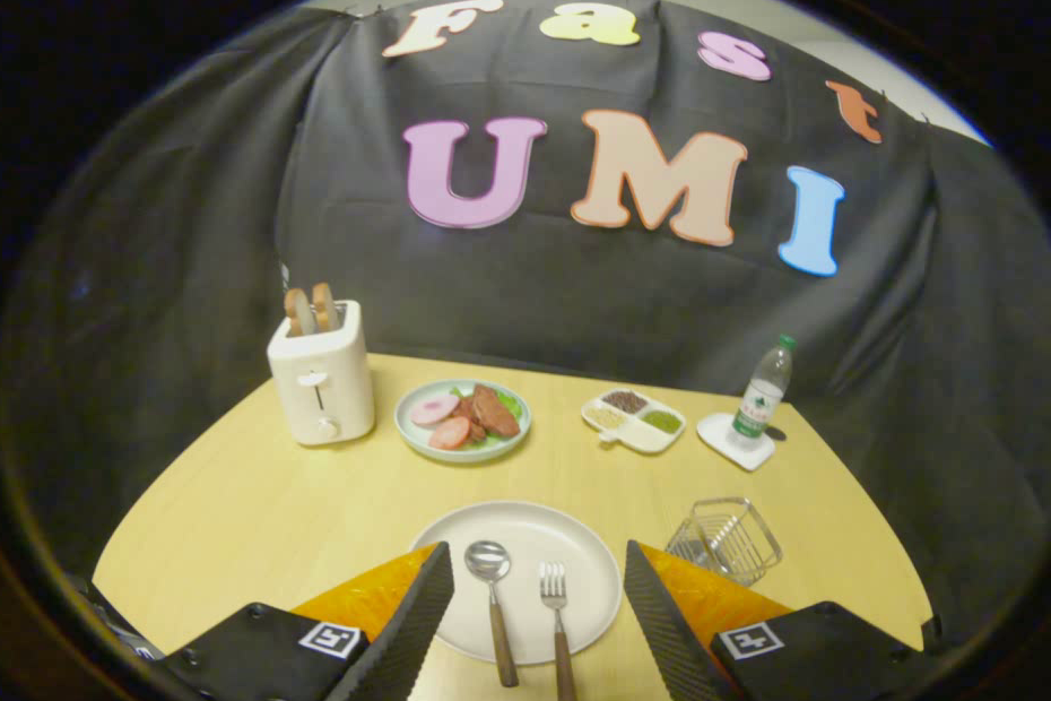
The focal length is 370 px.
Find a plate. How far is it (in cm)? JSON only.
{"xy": [416, 434], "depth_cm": 54.1}
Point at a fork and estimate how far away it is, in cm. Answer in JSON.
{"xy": [552, 570], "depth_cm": 34.5}
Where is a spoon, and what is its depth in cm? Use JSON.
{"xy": [486, 559], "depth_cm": 34.8}
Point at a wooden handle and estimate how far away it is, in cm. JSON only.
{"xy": [562, 643], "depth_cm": 25.3}
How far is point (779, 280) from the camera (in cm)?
70.1
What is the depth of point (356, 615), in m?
0.07
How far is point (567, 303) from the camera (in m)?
0.77
